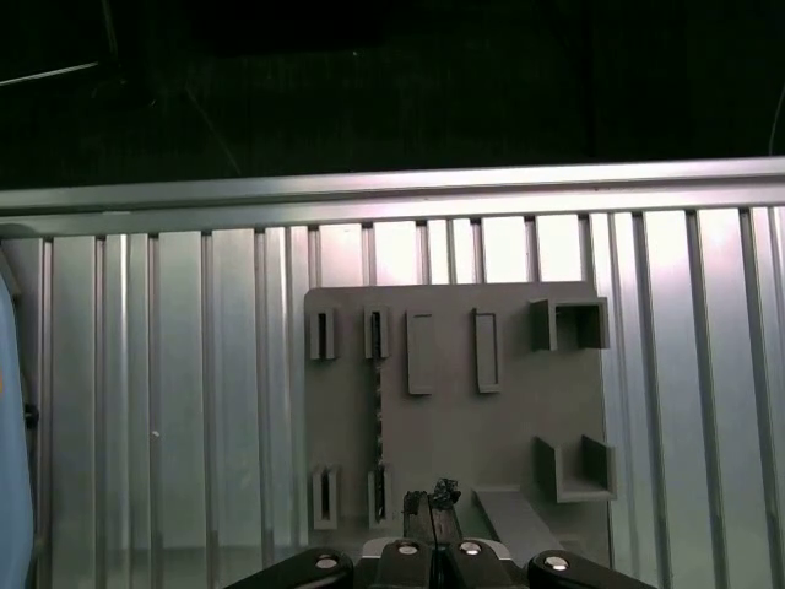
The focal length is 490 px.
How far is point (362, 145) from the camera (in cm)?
116.4
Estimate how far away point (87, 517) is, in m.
0.343
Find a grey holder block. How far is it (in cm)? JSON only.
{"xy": [582, 477], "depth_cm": 32.4}
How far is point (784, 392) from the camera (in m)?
0.346
